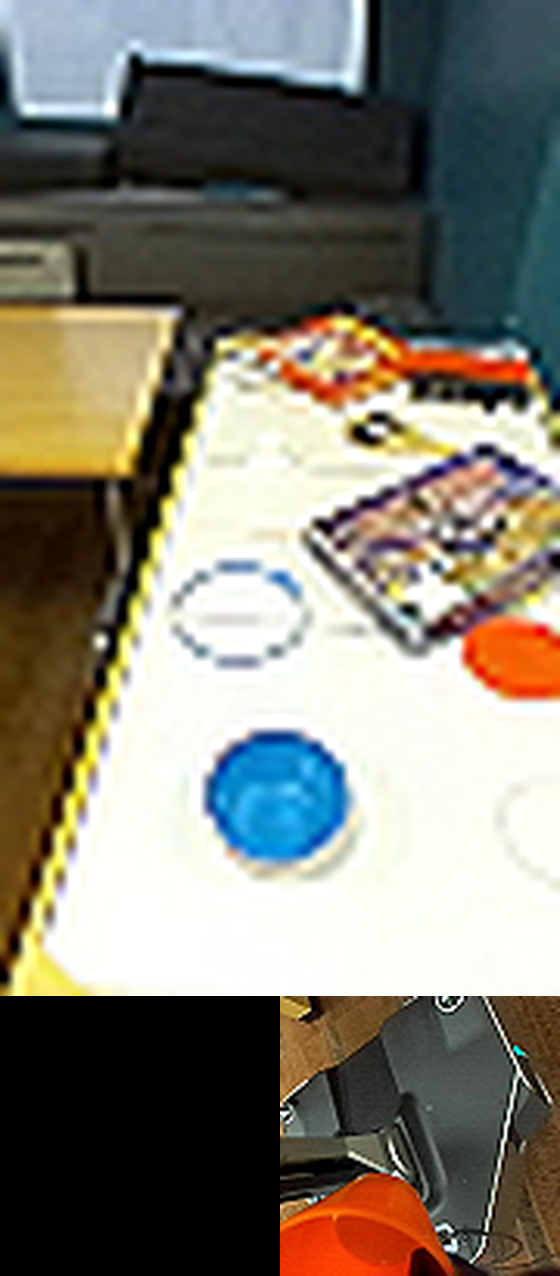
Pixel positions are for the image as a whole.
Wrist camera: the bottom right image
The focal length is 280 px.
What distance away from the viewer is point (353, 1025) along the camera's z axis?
99.1 centimetres

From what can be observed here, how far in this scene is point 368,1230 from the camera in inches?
6.83

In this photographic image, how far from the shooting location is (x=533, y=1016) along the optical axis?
29.19 inches

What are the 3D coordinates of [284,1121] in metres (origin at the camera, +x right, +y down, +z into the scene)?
(-0.393, -0.041, 0.780)

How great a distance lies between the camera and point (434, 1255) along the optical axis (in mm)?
118

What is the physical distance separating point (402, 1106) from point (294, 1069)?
791 millimetres

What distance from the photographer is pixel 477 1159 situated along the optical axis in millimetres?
510

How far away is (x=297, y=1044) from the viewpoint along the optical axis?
1127 mm

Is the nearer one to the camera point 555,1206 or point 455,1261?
point 455,1261

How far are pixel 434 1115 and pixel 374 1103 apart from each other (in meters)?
0.178

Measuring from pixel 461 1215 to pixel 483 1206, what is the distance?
0.145ft

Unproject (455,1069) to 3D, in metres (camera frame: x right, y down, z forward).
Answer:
(0.066, -0.127, 0.540)

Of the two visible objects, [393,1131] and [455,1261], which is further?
[393,1131]

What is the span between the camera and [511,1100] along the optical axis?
486mm

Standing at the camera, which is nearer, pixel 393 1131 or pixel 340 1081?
pixel 393 1131

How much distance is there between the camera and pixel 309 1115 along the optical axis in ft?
2.437

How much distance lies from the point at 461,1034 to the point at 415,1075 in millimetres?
118

